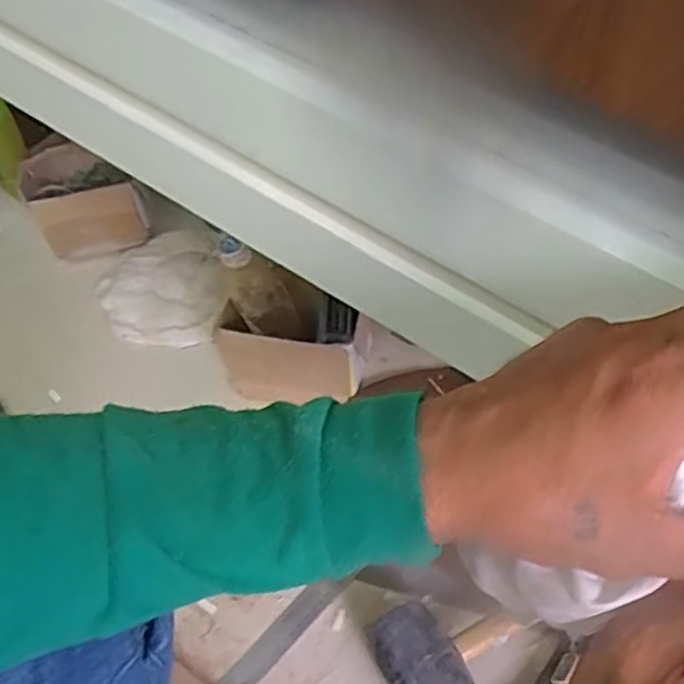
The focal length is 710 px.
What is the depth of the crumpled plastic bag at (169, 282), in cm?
88.0
